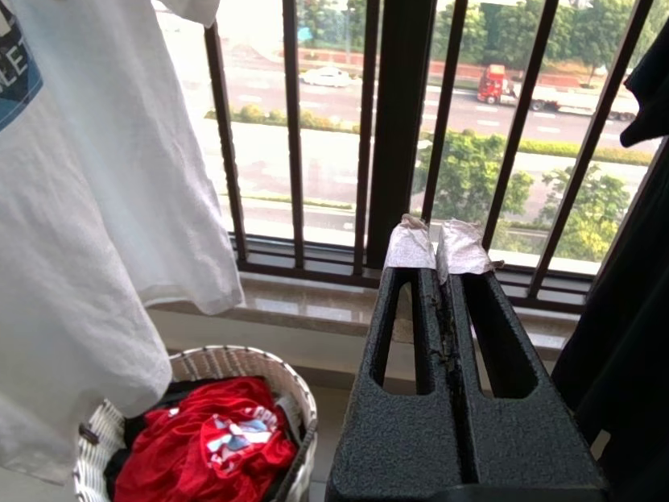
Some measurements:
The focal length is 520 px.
How far is the surface at (497, 234) from where the picture was taken (millimetres)? Answer: 1034 millimetres
How far is the surface at (407, 4) away from the basket at (194, 363) (millimetres)? Answer: 678 millimetres
Is the surface at (164, 452) at a shallower depth than the basket at (194, 363)? Answer: yes
What is the distance between the camera and the surface at (312, 302) (millimetres)? Answer: 1221 millimetres
How much distance separates the camera from the surface at (407, 4) (millimetres)? Answer: 736 millimetres
